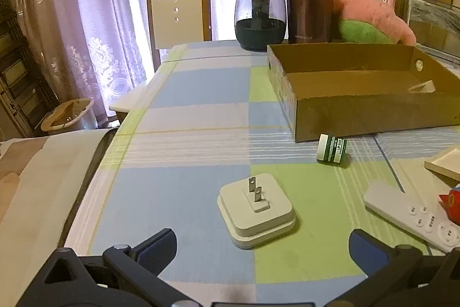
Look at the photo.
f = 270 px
<question>Which is at a greater distance from the camera, the white charger block @ <252, 222> or the pink star plush @ <374, 7>?</question>
<answer>The pink star plush.</answer>
<question>For my lab report, what is the width of the white charger block @ <252, 222>?</question>
<answer>6.1 centimeters.</answer>
<question>How much distance separates the camera from the cardboard box @ <330, 89>?</question>
<answer>44.4 centimeters.</answer>
